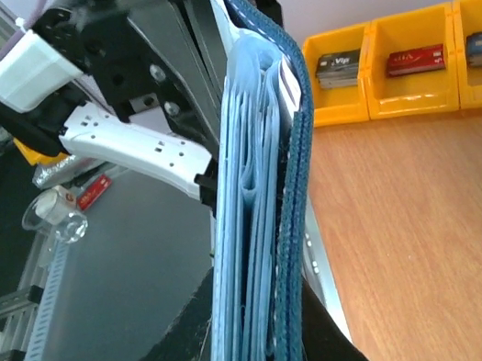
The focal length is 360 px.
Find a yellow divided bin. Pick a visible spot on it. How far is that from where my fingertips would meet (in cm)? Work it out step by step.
Where the fingertips would meet: pixel (253, 285), depth ≈ 9.5 cm
Yellow divided bin: pixel (438, 95), depth ≈ 49.2 cm
Forward = object depth − fingertip depth = 49.2 − 9.5 = 39.7 cm
Right of the fingertips ≈ 25.7 cm
Down from the fingertips ≈ -11.9 cm
Total distance = √(forward² + right² + down²) = √(39.7² + 25.7² + (-11.9)²) = 48.8 cm
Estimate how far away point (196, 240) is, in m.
0.591
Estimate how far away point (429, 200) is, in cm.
45.6
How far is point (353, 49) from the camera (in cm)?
64.0
